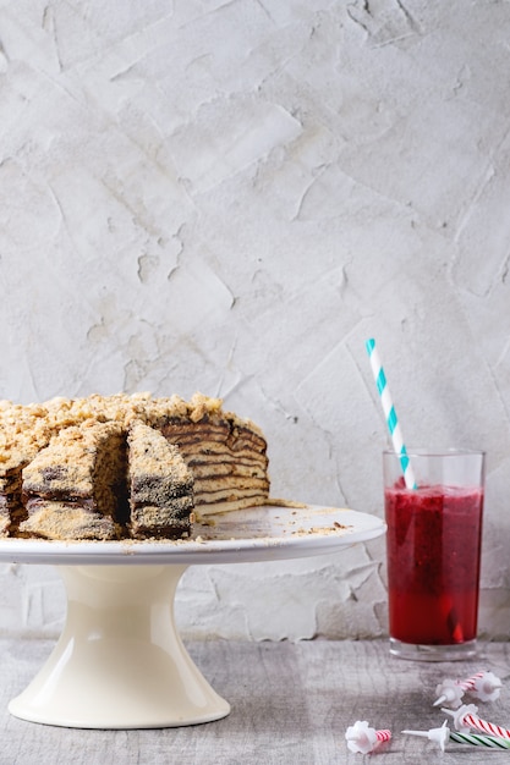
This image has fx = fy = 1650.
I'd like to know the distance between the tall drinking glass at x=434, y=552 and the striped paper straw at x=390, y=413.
9.9 cm
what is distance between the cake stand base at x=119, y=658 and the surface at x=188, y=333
29.3 cm
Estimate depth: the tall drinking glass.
112.0 cm
